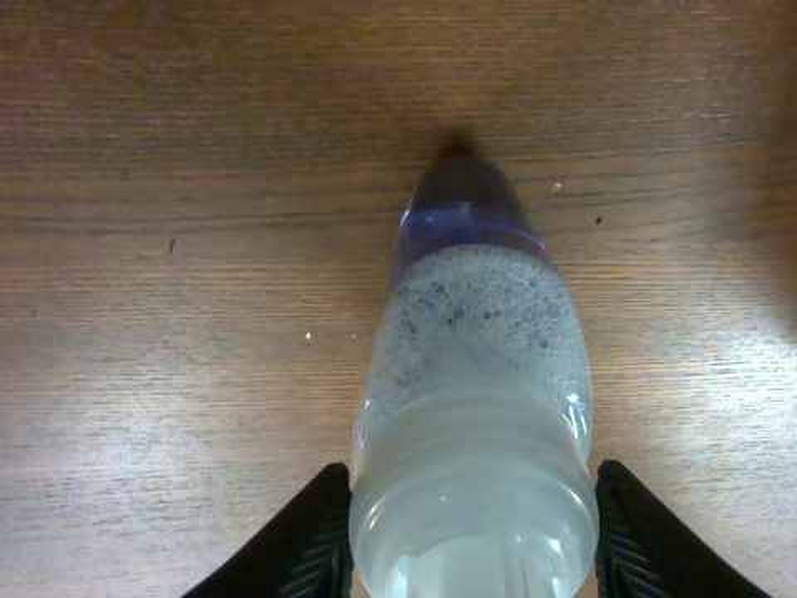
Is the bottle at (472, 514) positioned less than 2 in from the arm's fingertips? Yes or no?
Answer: Yes.
